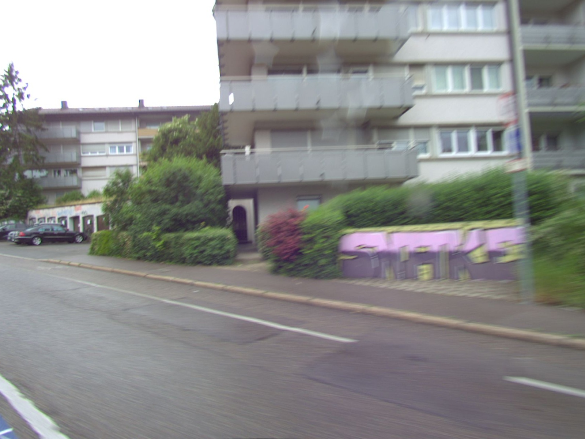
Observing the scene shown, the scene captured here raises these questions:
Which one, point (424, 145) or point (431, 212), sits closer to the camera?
point (431, 212)

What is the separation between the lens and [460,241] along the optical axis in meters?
8.24

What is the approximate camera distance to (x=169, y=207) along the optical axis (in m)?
13.1

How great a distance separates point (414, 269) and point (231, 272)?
16.4ft

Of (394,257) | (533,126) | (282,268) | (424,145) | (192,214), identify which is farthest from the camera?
(533,126)

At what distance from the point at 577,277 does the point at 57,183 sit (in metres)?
47.3

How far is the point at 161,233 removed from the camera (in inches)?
521

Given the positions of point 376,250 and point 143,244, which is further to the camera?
point 143,244

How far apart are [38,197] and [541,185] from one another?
43.6 meters

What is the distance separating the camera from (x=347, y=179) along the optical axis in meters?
14.6

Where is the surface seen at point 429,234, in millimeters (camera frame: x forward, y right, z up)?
(8579, 3109, -338)

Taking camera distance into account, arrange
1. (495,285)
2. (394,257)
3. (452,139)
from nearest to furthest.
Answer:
1. (495,285)
2. (394,257)
3. (452,139)

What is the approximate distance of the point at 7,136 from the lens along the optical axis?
118 feet

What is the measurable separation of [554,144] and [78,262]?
23780mm

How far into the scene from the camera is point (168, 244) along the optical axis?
1273 cm

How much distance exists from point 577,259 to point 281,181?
9.37 metres

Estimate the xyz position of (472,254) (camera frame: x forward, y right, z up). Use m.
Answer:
(8.11, 3.82, -0.72)

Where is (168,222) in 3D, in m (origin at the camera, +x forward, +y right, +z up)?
(12.96, -4.50, -0.11)

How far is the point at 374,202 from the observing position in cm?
1010

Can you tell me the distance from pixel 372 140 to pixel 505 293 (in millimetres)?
9857

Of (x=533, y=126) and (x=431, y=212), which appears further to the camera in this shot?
(x=533, y=126)

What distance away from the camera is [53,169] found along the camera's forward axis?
42.1 metres

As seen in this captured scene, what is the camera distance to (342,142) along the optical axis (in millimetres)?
16310
